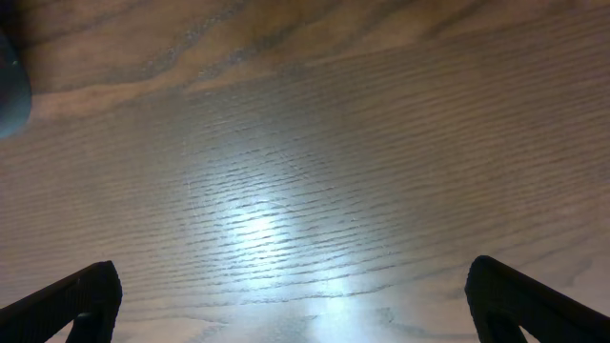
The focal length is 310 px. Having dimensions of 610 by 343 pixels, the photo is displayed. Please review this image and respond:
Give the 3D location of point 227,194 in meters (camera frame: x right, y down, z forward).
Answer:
(-0.051, 0.017, 0.210)

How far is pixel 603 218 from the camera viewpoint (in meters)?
0.20

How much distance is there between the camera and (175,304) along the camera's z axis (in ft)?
0.81

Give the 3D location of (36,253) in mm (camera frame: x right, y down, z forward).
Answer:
(-208, 66, 240)

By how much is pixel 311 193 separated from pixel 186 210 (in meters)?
0.09

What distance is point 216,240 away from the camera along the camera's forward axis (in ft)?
0.73

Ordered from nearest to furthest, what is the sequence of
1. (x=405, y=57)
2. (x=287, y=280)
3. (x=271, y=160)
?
1. (x=405, y=57)
2. (x=271, y=160)
3. (x=287, y=280)

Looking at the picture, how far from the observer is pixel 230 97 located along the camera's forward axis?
0.620 feet

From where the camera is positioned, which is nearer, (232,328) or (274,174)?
(274,174)

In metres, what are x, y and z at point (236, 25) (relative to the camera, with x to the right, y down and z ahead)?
(-0.037, -0.082, 0.175)

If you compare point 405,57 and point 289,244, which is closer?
point 405,57

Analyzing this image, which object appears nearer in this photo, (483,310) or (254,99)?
(483,310)

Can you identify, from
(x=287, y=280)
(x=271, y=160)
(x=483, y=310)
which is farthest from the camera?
(x=287, y=280)

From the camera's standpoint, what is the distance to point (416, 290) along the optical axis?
224mm

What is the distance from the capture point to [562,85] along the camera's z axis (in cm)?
17.2

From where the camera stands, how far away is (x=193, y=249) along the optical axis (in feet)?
0.74

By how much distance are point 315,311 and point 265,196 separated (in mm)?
101

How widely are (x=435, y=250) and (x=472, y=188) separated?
4.9 centimetres

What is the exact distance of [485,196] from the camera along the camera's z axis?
19.7 cm

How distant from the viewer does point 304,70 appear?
0.18 meters

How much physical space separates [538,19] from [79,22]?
258 mm

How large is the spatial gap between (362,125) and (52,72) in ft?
0.64

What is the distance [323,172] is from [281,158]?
0.03 metres
